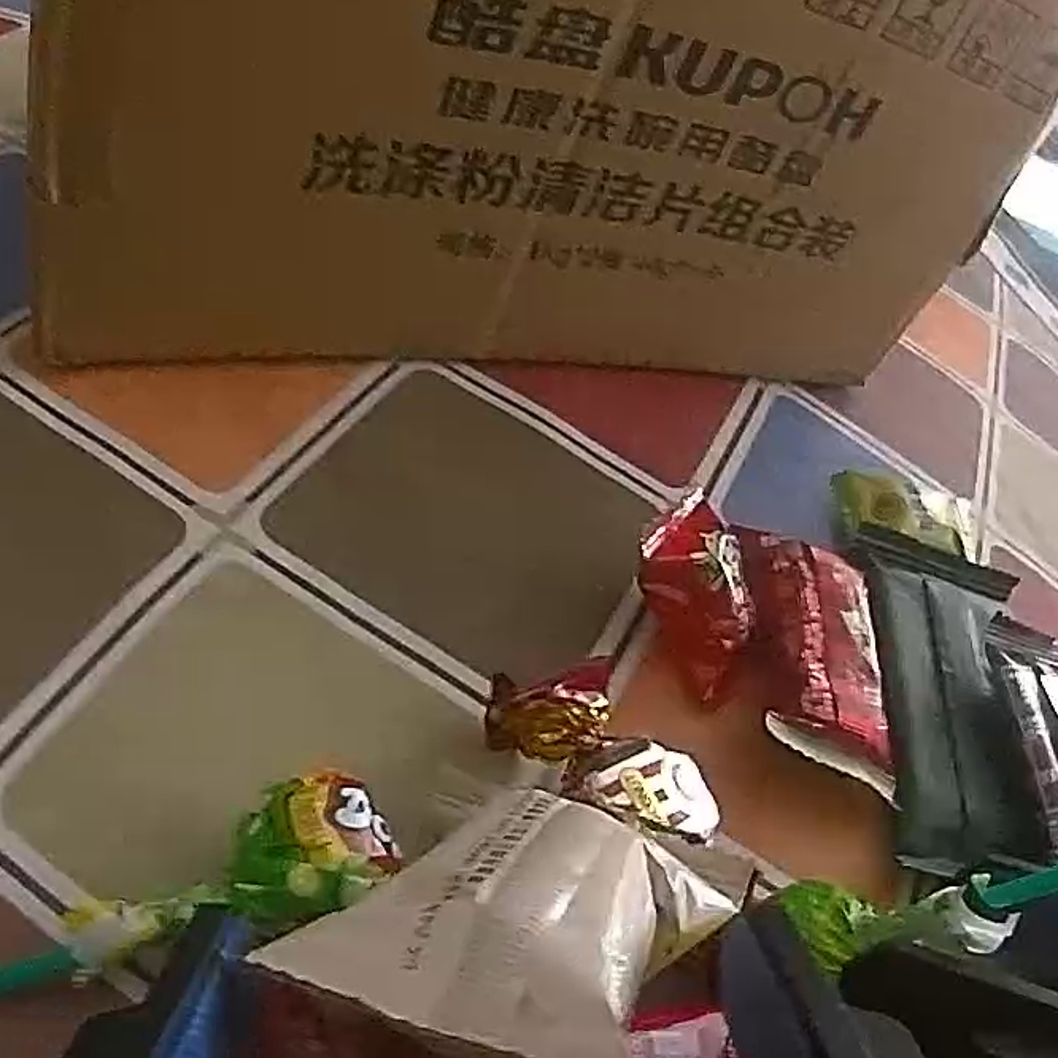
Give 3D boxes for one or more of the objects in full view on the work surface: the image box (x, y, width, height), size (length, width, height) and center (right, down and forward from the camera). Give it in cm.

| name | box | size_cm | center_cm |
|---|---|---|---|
| red snack packet | [639, 492, 116, 215] | [2.8, 1.8, 2.5] | [3.3, 1.4, 18.6] |

